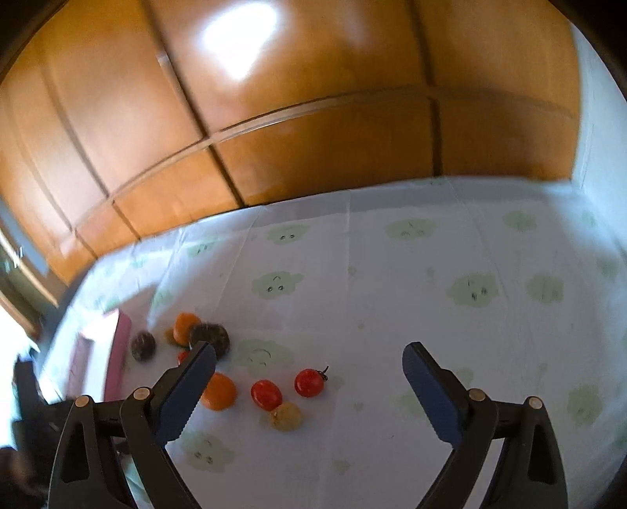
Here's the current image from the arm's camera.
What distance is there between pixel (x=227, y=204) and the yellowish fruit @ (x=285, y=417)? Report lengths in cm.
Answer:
About 42.6 cm apart.
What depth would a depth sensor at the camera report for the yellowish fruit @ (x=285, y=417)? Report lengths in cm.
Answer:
Depth: 17.0 cm.
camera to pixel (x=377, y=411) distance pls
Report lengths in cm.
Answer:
17.3 cm from the camera.
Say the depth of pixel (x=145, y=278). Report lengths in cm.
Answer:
Roughly 40.7 cm.
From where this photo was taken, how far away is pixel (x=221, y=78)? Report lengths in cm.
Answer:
Estimated at 26.9 cm.
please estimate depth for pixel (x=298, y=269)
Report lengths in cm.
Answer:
30.5 cm, roughly.
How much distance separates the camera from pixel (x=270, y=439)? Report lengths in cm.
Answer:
It's 17.7 cm away.
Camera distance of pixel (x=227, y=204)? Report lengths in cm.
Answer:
47.0 cm, roughly.
